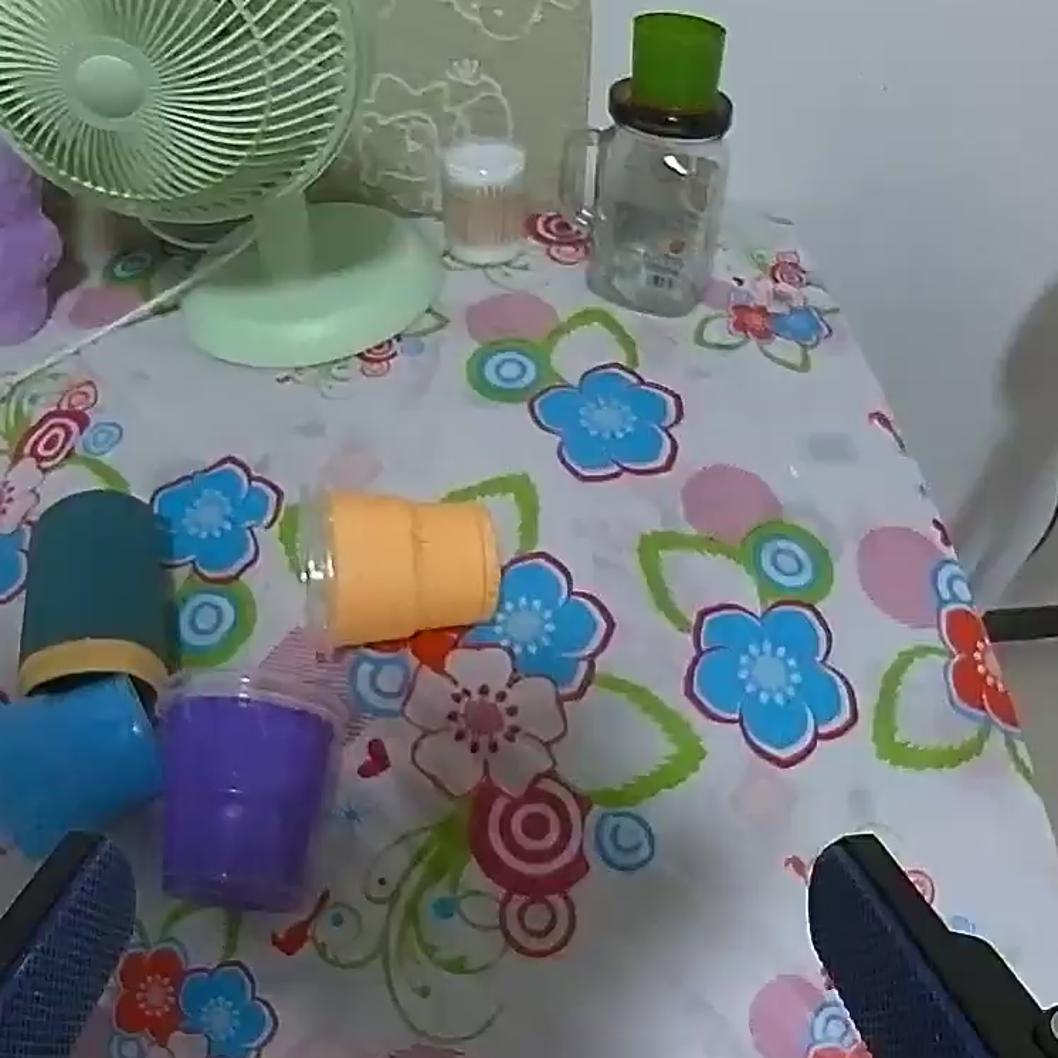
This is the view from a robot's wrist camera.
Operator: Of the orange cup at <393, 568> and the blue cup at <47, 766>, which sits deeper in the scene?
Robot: For the orange cup at <393, 568> versus the blue cup at <47, 766>, the deeper object is the orange cup.
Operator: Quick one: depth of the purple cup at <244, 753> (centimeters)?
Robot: The camera is separated from the purple cup at <244, 753> by 29.7 cm.
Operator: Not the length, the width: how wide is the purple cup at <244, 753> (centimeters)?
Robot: For the purple cup at <244, 753>, the width is 6.2 cm.
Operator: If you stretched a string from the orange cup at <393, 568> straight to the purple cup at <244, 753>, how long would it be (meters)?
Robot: The actual distance between the orange cup at <393, 568> and the purple cup at <244, 753> is close to 0.097 m.
